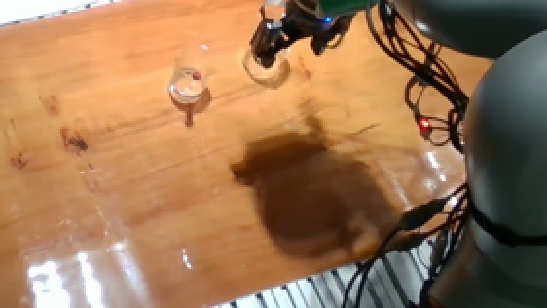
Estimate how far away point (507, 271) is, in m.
0.848
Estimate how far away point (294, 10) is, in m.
1.211
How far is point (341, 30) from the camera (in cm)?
130.4
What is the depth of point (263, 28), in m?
1.245
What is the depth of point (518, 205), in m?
0.756
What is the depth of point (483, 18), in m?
0.828
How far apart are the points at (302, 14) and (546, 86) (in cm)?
53.0
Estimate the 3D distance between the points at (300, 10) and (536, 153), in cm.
54.1
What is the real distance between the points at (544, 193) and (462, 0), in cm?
20.3
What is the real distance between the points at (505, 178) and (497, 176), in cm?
0.7
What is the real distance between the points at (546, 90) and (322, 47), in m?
0.650
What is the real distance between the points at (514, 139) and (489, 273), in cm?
20.4
